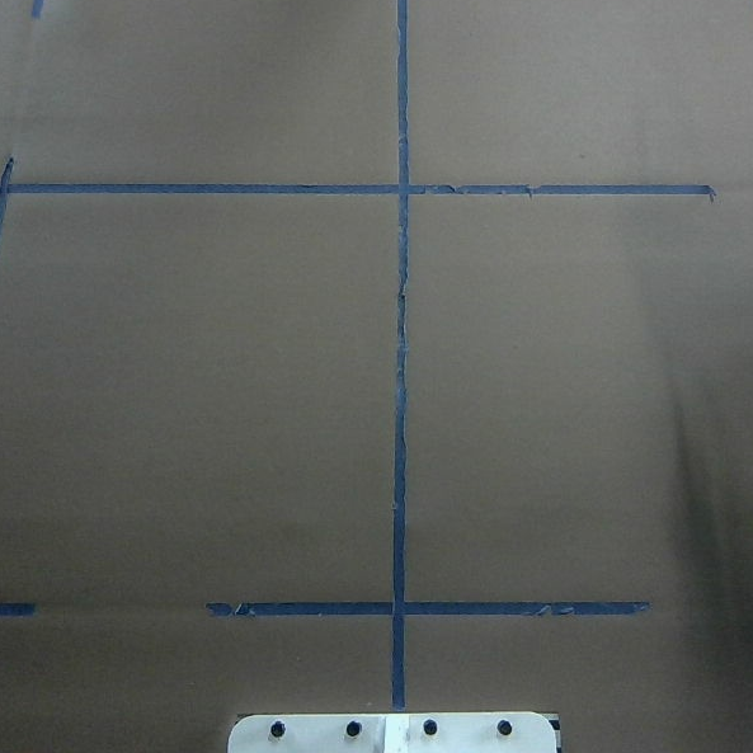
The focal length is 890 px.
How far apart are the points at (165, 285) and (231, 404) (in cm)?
13.8
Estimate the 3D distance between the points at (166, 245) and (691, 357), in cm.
51.8
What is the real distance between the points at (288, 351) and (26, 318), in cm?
25.4
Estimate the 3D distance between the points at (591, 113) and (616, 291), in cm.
20.1
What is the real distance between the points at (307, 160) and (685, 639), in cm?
56.9
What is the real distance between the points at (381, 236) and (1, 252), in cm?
37.0
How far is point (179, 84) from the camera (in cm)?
93.8
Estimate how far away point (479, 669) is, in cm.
74.0
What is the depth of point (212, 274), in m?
0.864
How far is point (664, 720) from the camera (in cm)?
73.0
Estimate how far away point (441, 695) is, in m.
0.732
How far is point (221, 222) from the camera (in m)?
0.888
